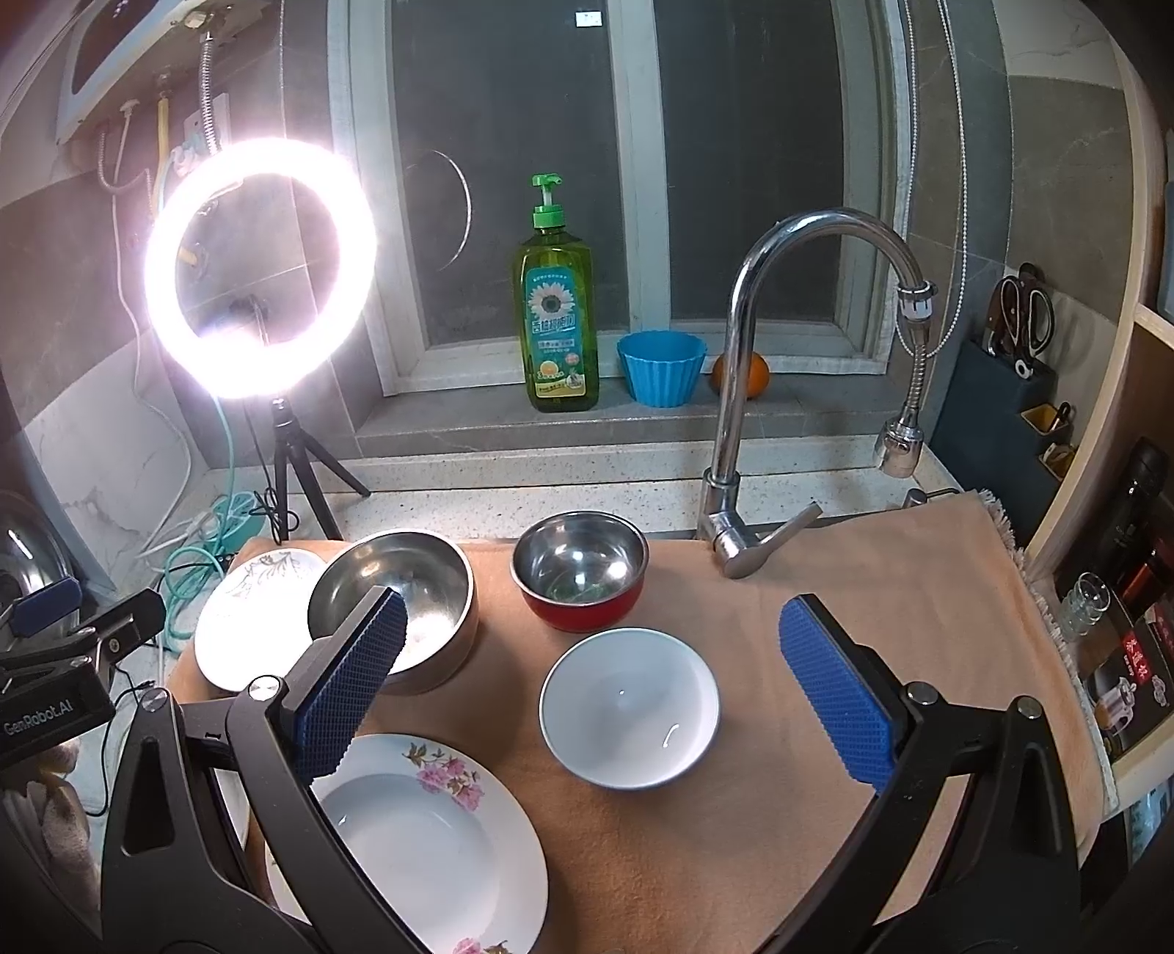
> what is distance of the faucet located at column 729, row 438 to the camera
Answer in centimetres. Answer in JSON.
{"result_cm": 37.0}
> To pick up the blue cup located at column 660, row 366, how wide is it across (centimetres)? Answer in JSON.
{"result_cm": 9.5}
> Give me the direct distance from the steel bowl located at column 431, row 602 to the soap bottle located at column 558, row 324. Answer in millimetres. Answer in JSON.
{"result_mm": 318}
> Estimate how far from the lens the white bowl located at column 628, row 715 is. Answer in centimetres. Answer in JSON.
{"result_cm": 26.8}
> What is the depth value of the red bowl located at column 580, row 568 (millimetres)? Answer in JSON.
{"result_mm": 385}
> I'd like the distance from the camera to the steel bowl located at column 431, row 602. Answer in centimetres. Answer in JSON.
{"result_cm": 34.3}
